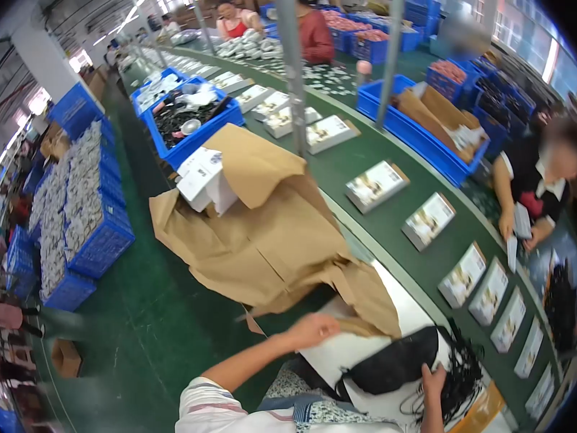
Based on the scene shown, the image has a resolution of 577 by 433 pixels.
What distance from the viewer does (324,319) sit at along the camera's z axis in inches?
17.80

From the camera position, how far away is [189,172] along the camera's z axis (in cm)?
67.8

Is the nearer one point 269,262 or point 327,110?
point 269,262

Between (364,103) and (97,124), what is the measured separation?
4360 millimetres

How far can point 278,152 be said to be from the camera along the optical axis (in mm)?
631

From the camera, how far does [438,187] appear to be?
916mm

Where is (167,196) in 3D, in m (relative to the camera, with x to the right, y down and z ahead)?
(-0.432, -0.075, 0.711)

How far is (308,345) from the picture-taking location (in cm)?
42.1

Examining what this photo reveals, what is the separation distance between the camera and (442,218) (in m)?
0.626

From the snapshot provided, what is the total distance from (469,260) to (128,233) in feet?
8.347

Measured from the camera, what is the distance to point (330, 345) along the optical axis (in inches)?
20.41

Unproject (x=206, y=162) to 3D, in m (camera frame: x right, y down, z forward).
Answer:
(-0.265, -0.178, 0.677)

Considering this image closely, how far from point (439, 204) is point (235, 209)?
0.742 metres

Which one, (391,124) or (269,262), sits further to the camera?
(391,124)

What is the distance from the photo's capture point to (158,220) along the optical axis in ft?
2.207

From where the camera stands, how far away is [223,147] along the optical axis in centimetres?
69.3

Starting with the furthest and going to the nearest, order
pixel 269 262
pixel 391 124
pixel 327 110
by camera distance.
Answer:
1. pixel 327 110
2. pixel 391 124
3. pixel 269 262

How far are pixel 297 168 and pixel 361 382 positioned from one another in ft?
2.095

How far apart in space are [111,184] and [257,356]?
2614mm

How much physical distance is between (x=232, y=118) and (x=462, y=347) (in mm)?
1304

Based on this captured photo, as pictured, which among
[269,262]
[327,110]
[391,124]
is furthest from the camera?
[327,110]

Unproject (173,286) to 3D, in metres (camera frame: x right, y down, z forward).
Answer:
(-0.955, 0.578, 1.601)

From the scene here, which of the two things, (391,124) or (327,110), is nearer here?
(391,124)
